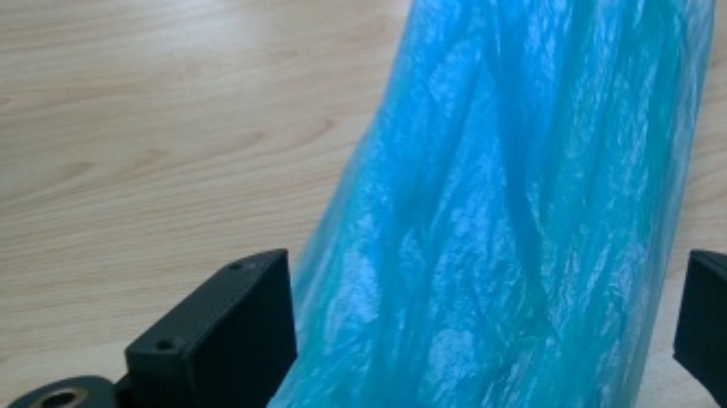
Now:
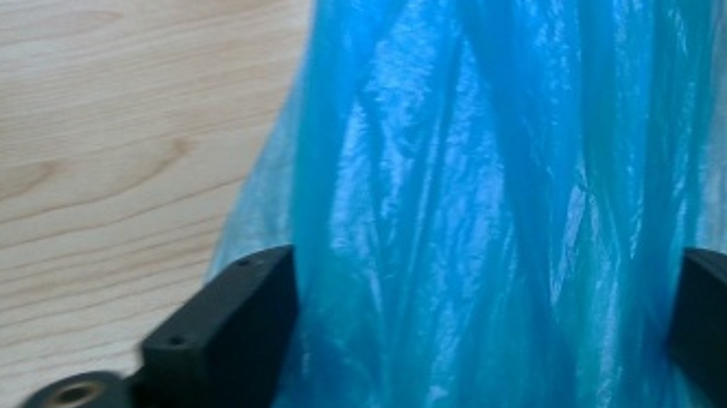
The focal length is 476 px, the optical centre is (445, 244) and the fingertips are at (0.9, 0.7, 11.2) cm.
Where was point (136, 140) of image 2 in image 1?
[305, 119]
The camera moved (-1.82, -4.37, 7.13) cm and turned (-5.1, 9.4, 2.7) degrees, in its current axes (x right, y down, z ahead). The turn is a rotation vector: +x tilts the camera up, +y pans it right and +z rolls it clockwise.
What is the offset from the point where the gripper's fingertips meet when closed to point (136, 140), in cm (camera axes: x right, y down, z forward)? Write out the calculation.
Same point in image 1: (305, 119)
Lens distortion: small
With the camera's turn undone = (305, 119) rotated by (5.1, -9.4, -2.7) degrees = (202, 72)
Parallax in y = 72 - 140 = -68 px
Pixels from centre = 72 - 244 = -172 px
Depth = (focal length * move down - pixels from centre * move ahead) / parallax = (476 * (-4.37) - (-172) * 7.13) / (-68) = (-2080.12 - (-1226.36)) / (-68) = -853.76 / (-68) = 12.6 cm
Right of the camera = (x - centre x) * depth / focal length = (136 - 445) * 12.6 / 476 = -8.2 cm
Down from the camera = (y - centre y) * depth / focal length = (140 - 244) * 12.6 / 476 = -2.8 cm
From the fingertips = (right, down, depth) - fingertips = (-8.2, -2.8, 12.6) - (0.9, 0.7, 11.2) = (-9.1, -3.5, 1.4) cm
Would closing now pinch that exact spot? no
